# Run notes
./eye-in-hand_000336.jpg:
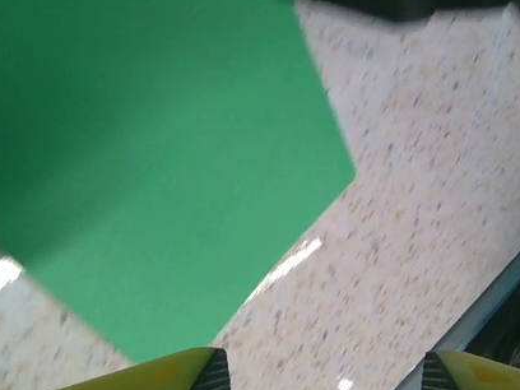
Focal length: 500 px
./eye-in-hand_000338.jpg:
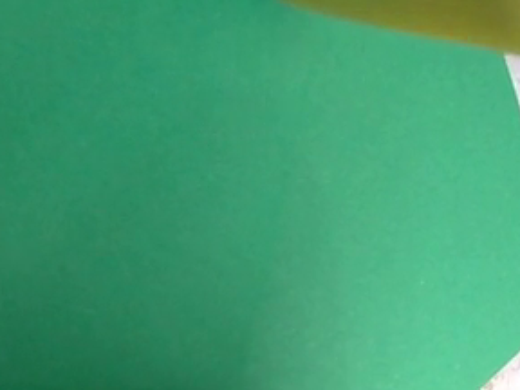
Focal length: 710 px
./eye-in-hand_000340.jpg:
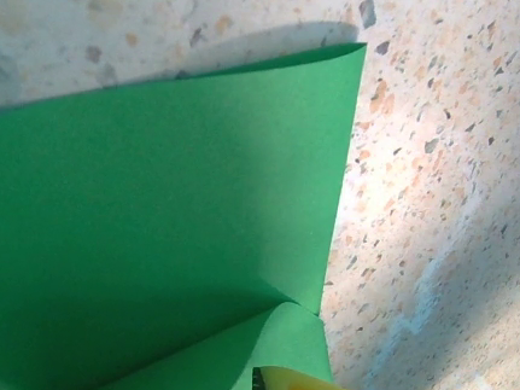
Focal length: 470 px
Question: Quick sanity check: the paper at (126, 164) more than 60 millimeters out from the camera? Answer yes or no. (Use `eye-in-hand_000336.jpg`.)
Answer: yes

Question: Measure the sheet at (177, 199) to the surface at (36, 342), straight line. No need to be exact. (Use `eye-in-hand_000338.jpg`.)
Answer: 23 millimeters

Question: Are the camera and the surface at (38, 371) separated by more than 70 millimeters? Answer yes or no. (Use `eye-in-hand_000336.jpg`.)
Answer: yes

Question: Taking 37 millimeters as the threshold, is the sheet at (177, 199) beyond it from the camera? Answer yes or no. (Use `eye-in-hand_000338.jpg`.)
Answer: yes

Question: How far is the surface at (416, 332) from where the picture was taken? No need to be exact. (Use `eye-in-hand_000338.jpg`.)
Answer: 106 millimeters

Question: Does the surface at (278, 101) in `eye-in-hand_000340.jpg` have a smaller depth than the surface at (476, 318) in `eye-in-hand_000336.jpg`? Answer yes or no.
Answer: yes

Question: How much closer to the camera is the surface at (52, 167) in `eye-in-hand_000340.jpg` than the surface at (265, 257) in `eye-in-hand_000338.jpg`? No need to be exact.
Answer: 40 millimeters

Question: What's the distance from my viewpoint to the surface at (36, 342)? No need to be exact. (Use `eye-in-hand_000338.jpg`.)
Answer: 77 millimeters

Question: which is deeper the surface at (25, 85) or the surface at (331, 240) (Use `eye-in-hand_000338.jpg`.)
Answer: the surface at (331, 240)

